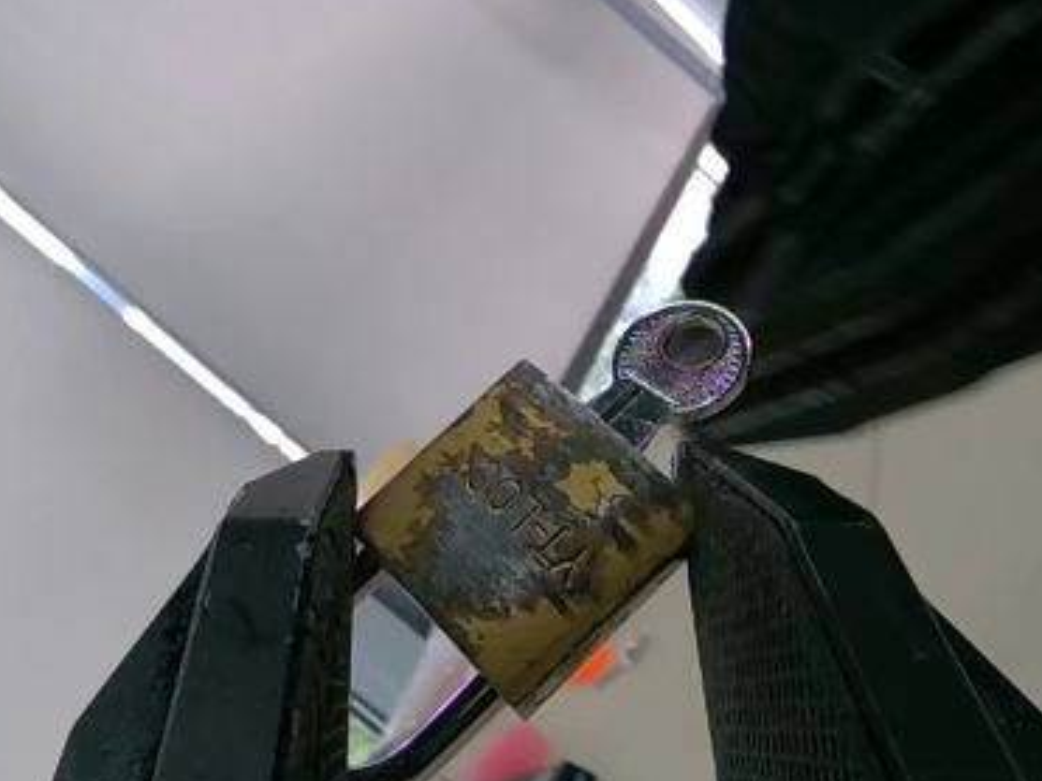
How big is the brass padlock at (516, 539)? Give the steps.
Physical size: about 2.4 cm
Opposite edges: (435, 621), (620, 437)
Apparent size = sqrt((620 - 435)^2 + (621 - 437)^2) = 261 px
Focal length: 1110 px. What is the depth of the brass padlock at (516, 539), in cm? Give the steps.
Depth = focal length * physical size / apparent size = 1110 * 2.4 / 261 = 10.2 cm
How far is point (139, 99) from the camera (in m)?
1.07
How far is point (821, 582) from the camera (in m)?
0.07
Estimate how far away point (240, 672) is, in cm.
6.8
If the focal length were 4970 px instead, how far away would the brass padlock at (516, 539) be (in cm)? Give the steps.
Depth = focal length * physical size / apparent size = 4970 * 2.4 / 261 = 45.7 cm
